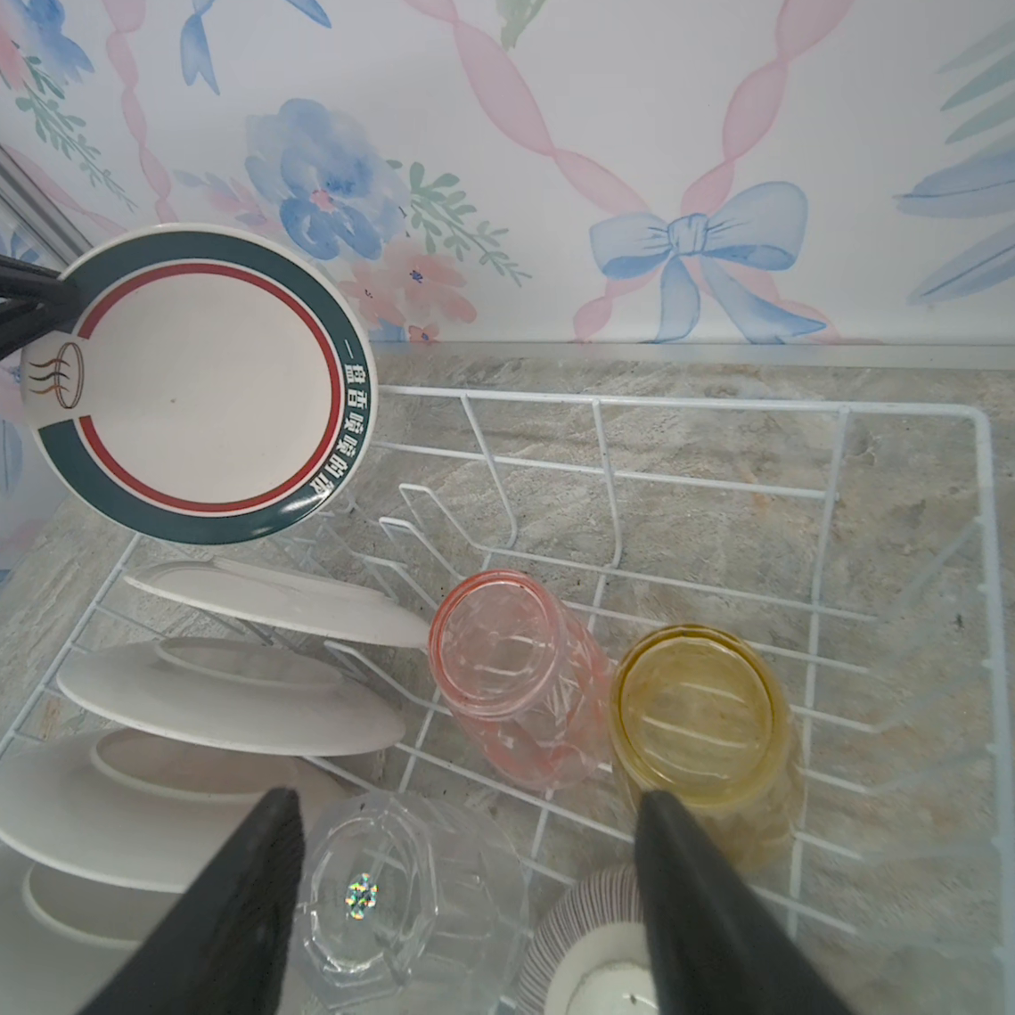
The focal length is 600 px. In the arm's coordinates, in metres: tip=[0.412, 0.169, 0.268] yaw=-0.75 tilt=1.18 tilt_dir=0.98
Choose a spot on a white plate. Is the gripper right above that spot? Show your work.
White plate: at (224, 693)
Spot straight below the gripper: (650, 942)
Offset right in the picture ~ -0.160 m
Offset up in the picture ~ 0.084 m
Picture right, in the arm's axes = (cos(yaw), sin(yaw)) = (cos(-0.75), sin(-0.75)) = (0.732, -0.682)
Picture up, in the arm's axes = (-sin(yaw), cos(yaw)) = (0.682, 0.732)
Move = offset right * picture right + offset up * picture up = -0.160 * (0.732, -0.682) + 0.084 * (0.682, 0.732) = (-0.060, 0.171) m
Goal = tip + move = (0.412, 0.169) + (-0.060, 0.171) = (0.352, 0.340) m
Distance to move = sqrt((-0.060)**2 + 0.171**2) = 0.181 m
Lined up (within 0.02 m)? 0.181 >= 0.02, so no
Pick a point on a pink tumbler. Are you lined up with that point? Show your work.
Pink tumbler: at (521, 667)
Spot straight below the gripper: (650, 942)
Offset right in the picture ~ -0.025 m
Offset up in the picture ~ 0.083 m
Picture right, in the arm's axes = (cos(yaw), sin(yaw)) = (cos(-0.75), sin(-0.75)) = (0.732, -0.682)
Picture up, in the arm's axes = (-sin(yaw), cos(yaw)) = (0.682, 0.732)
Move = offset right * picture right + offset up * picture up = -0.025 * (0.732, -0.682) + 0.083 * (0.682, 0.732) = (0.038, 0.078) m
Goal = tip + move = (0.412, 0.169) + (0.038, 0.078) = (0.450, 0.247) m
Distance to move = sqrt(0.038**2 + 0.078**2) = 0.087 m
Lined up (within 0.02 m)? 0.087 >= 0.02, so no
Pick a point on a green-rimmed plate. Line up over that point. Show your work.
Green-rimmed plate: at (200, 400)
Spot straight below the gripper: (650, 942)
Offset right in the picture ~ -0.165 m
Offset up in the picture ~ 0.208 m
Picture right, in the arm's axes = (cos(yaw), sin(yaw)) = (cos(-0.75), sin(-0.75)) = (0.732, -0.682)
Picture up, in the arm's axes = (-sin(yaw), cos(yaw)) = (0.682, 0.732)
Move = offset right * picture right + offset up * picture up = -0.165 * (0.732, -0.682) + 0.208 * (0.682, 0.732) = (0.021, 0.265) m
Goal = tip + move = (0.412, 0.169) + (0.021, 0.265) = (0.433, 0.434) m
Distance to move = sqrt(0.021**2 + 0.265**2) = 0.266 m
Lined up before the move (within 0.02 m)? 0.266 >= 0.02, so no
